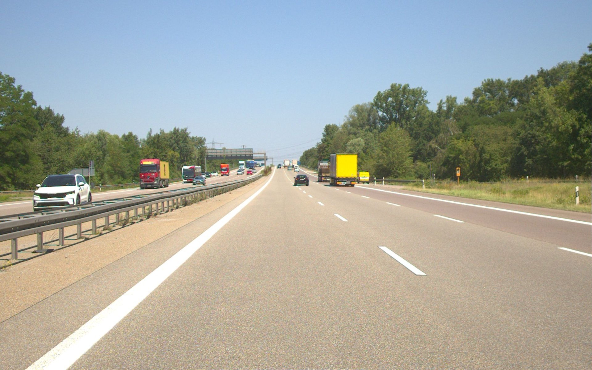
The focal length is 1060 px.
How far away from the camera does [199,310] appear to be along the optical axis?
38.1 ft

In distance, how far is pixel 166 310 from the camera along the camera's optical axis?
38.1 feet

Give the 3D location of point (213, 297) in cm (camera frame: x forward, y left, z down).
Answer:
(1292, 98, 141)

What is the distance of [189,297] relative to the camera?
42.3 ft

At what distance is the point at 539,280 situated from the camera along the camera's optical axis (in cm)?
1519

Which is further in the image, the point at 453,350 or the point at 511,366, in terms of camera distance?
the point at 453,350

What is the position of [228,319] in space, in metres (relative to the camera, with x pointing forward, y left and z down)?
(10.98, 0.69, 1.42)

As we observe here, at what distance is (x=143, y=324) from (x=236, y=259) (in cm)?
784

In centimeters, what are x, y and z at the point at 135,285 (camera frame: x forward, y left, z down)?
(1416, 212, 138)

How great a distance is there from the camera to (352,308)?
11849 mm

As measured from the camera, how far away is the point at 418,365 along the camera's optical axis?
8393mm

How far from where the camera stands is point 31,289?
537 inches

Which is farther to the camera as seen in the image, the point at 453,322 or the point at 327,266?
the point at 327,266

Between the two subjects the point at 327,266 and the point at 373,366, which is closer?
the point at 373,366

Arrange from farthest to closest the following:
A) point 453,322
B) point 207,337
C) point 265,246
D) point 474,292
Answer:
point 265,246 → point 474,292 → point 453,322 → point 207,337

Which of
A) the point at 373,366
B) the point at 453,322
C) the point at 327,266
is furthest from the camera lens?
the point at 327,266

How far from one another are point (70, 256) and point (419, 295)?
8044mm

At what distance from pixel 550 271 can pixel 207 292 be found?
19.8ft

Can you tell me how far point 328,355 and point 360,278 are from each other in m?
6.41

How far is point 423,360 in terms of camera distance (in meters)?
8.56

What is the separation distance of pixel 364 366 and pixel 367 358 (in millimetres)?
454

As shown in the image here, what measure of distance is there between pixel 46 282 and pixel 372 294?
14.8 ft

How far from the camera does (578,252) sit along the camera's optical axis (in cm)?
2050
